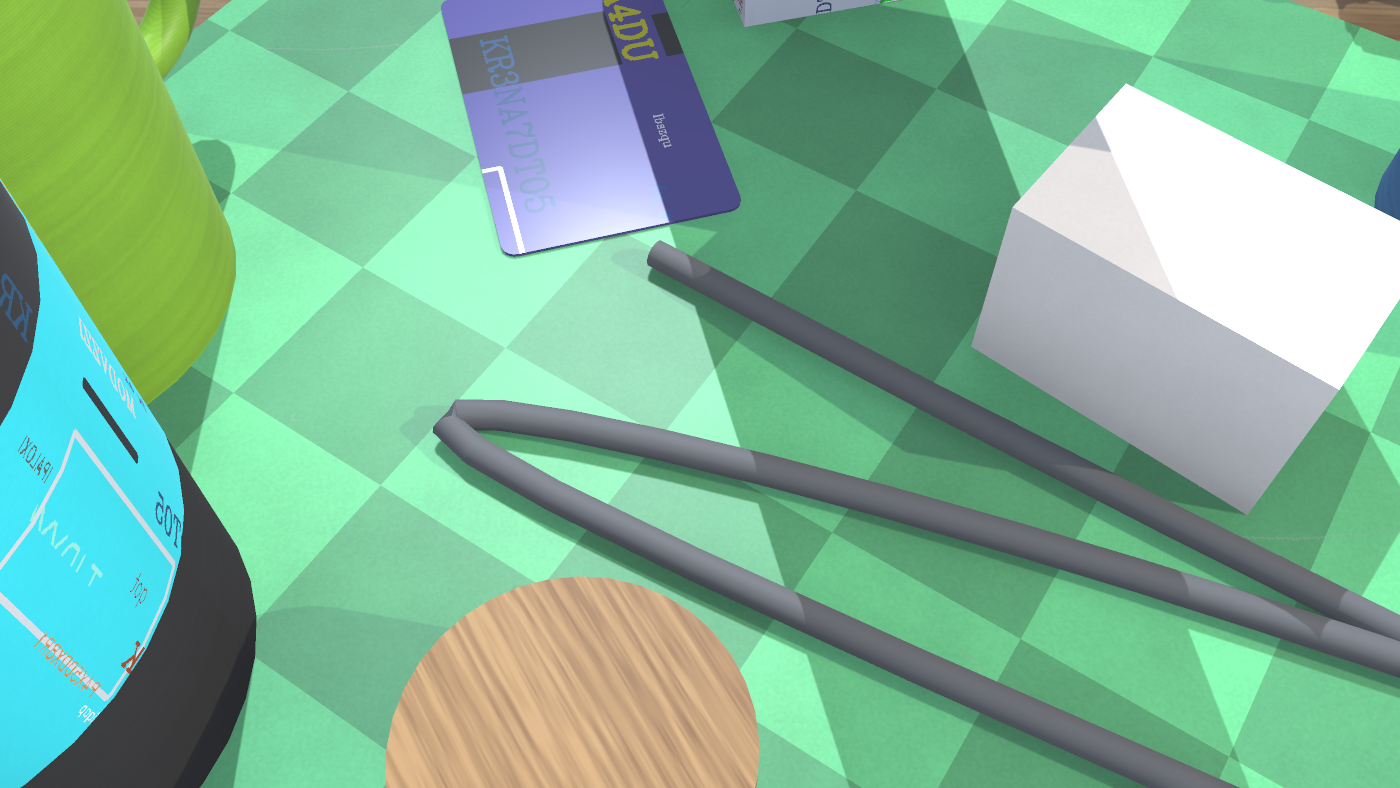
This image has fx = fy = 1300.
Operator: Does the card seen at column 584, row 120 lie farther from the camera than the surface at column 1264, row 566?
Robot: Yes.
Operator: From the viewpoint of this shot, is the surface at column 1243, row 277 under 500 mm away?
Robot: Yes.
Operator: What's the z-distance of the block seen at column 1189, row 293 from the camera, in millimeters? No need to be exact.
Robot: 222 mm.
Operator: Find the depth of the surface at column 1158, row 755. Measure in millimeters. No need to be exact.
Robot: 215 mm.
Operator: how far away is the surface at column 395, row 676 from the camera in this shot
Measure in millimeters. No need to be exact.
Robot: 228 mm.
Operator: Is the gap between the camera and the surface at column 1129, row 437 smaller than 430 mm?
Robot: Yes.
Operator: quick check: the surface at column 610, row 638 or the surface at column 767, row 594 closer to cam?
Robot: The surface at column 610, row 638.
